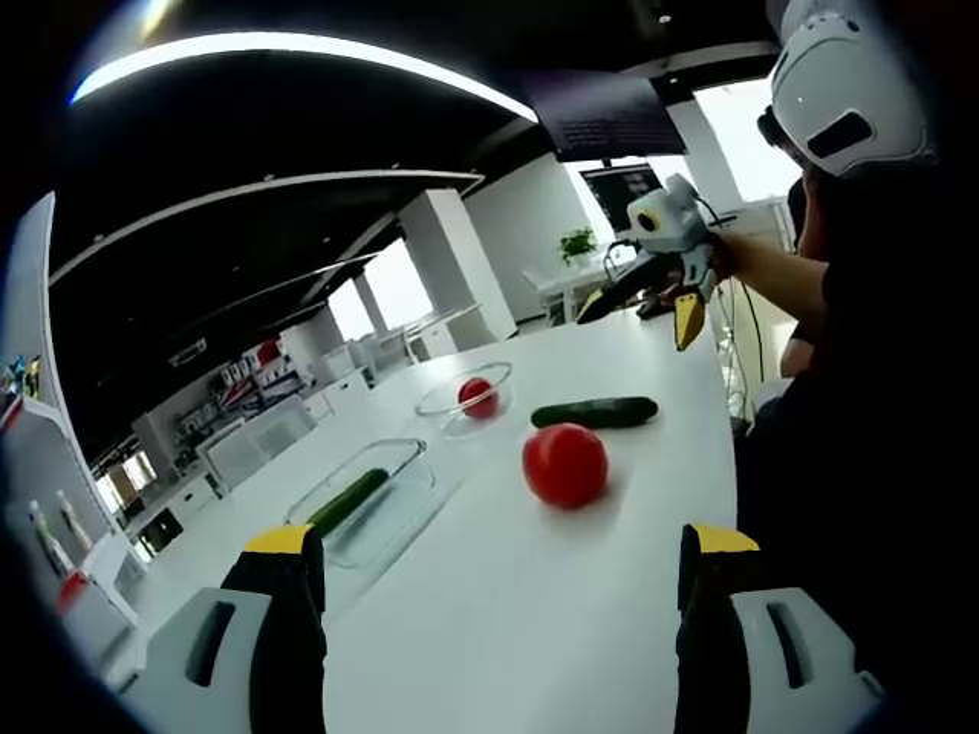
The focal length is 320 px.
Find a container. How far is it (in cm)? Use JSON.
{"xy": [396, 513], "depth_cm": 35.3}
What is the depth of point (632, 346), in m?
0.545
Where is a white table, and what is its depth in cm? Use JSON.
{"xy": [505, 627], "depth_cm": 16.7}
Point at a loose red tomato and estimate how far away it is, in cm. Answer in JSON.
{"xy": [565, 465], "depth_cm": 24.0}
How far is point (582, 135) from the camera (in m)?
0.702
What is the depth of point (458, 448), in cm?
45.7
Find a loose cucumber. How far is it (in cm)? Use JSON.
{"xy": [597, 412], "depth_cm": 34.7}
